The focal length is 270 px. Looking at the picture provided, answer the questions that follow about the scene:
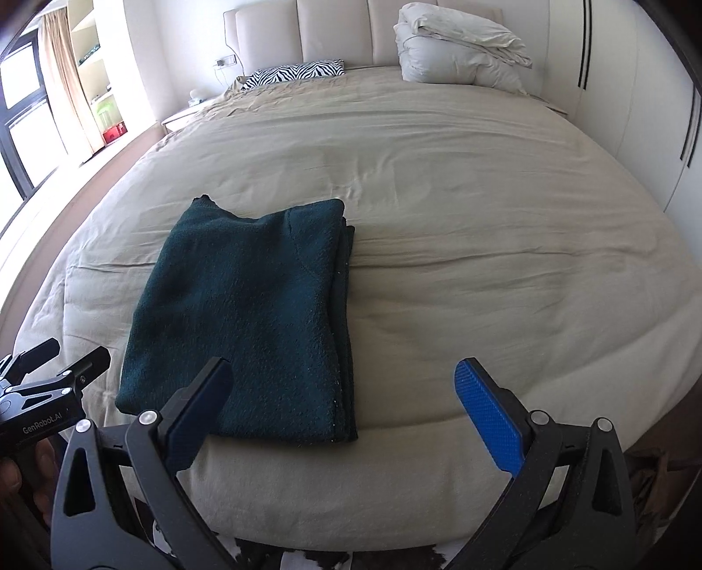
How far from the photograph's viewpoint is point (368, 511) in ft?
0.506

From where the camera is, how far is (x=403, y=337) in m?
0.250

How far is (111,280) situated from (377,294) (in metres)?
0.435

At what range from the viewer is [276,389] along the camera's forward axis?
0.188 metres

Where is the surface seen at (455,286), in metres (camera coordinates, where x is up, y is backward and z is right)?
(-0.004, -0.279, 0.117)

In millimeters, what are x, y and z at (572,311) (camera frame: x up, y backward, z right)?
(-35, -246, 273)

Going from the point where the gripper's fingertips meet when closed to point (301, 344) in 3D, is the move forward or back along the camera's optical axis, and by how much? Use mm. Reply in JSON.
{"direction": "forward", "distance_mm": 77}

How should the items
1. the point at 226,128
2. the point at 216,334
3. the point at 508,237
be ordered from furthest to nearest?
the point at 226,128 > the point at 508,237 > the point at 216,334

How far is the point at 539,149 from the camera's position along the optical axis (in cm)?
50.5

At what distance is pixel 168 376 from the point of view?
202mm

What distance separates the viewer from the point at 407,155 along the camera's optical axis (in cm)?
48.1

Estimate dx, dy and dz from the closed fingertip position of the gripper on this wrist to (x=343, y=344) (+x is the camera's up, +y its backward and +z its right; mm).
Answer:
(-11, -80, -4)

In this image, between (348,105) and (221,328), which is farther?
(348,105)

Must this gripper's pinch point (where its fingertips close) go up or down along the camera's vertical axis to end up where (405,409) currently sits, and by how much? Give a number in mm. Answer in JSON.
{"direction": "down", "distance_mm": 69}

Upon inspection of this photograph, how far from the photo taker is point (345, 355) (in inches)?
8.01

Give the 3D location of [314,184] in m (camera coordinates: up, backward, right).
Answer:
(0.166, -0.436, -0.054)

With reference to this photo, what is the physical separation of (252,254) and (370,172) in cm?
27.2

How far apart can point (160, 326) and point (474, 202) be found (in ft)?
1.451

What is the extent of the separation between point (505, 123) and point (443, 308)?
2.371 ft

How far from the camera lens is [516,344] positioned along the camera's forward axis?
0.227 metres

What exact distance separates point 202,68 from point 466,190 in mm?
2355

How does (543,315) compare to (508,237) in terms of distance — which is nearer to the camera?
(543,315)

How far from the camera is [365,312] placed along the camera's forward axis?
27.1cm

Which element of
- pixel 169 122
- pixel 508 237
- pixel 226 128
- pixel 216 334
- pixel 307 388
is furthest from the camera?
pixel 169 122

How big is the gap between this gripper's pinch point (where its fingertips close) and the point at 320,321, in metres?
0.086

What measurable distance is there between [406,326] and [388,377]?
0.054 m

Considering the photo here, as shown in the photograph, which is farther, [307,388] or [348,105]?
[348,105]
